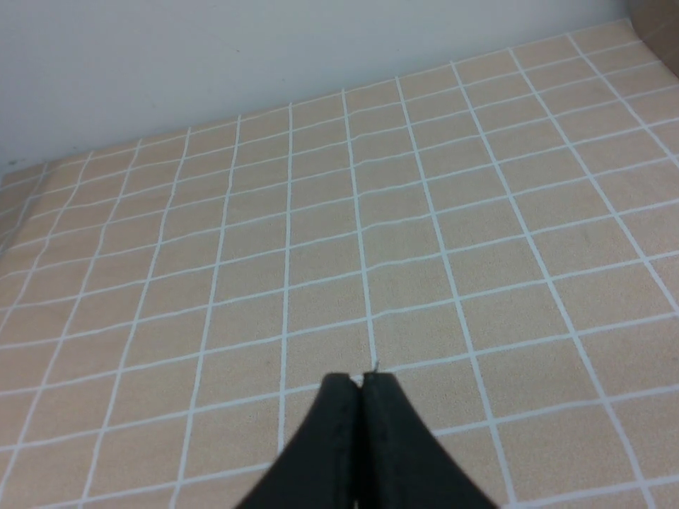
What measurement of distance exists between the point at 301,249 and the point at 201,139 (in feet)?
0.66

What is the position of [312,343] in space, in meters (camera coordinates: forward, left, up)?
(0.335, 0.014, -0.047)

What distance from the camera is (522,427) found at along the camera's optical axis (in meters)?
0.27

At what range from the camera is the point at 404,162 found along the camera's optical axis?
444mm

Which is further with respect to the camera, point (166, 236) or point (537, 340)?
point (166, 236)

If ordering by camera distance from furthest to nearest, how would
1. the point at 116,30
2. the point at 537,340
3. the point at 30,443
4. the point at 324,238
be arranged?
the point at 116,30, the point at 324,238, the point at 30,443, the point at 537,340

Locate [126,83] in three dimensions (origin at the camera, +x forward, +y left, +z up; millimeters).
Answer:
(562, 186, 149)

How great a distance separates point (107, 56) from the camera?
547mm

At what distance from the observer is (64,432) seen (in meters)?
0.33

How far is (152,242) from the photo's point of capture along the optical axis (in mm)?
447

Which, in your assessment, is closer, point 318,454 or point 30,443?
point 318,454

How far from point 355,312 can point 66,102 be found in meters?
0.38

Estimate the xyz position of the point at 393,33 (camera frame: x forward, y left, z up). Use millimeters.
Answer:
(542, -46, 187)

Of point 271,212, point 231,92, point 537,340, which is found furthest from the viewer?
point 231,92

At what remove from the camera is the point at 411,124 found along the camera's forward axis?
48.2cm

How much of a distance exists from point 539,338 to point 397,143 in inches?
8.30

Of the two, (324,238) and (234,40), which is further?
(234,40)

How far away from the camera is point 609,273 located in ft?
1.05

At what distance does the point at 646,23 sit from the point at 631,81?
5.0cm

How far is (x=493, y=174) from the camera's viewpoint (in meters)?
0.41

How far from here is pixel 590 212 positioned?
359 mm

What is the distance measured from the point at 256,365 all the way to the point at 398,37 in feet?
1.10

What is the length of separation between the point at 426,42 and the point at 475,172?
18.5 cm
